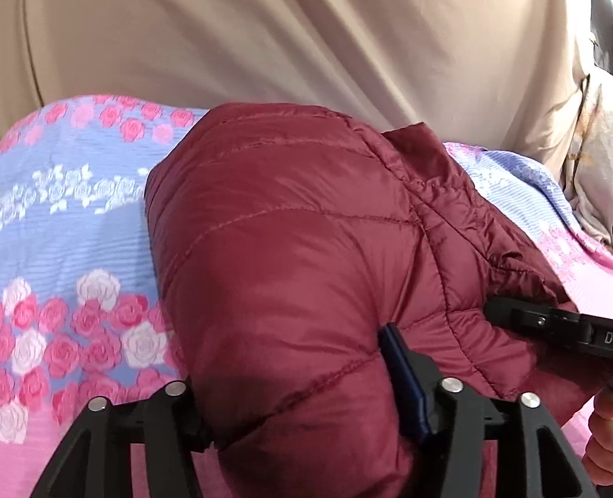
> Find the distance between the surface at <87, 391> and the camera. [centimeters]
12.0 cm.
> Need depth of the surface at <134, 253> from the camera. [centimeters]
21.7 cm.
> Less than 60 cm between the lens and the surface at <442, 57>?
Yes.
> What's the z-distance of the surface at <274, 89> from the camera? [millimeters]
378 mm.
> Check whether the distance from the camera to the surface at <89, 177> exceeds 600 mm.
No.
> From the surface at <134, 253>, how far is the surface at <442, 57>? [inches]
21.4 in.
